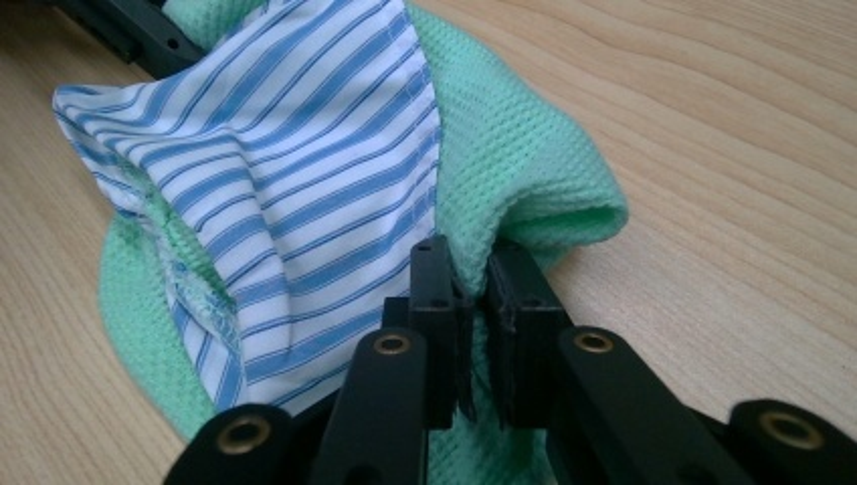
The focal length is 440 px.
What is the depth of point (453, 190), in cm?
9.6
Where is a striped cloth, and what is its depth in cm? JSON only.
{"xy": [277, 142], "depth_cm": 12.2}
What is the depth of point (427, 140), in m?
0.111
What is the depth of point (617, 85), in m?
0.144
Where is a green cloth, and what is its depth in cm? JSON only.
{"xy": [528, 188], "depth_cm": 8.7}
